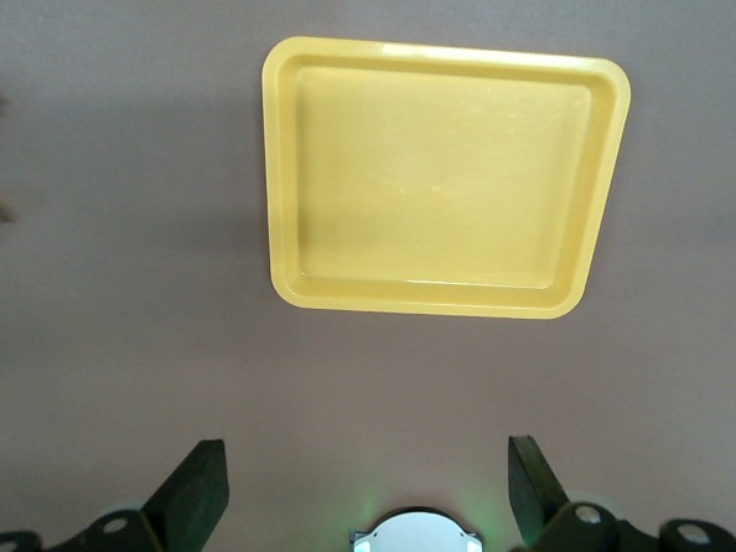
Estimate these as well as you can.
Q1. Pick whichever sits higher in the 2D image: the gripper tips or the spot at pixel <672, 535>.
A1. the gripper tips

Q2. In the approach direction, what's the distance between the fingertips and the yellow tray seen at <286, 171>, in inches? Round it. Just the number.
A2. 13

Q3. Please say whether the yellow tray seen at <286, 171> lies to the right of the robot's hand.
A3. no

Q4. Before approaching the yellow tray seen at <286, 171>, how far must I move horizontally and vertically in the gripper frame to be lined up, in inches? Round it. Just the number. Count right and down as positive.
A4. (-4, -5)

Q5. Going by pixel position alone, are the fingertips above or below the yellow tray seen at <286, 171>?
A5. below

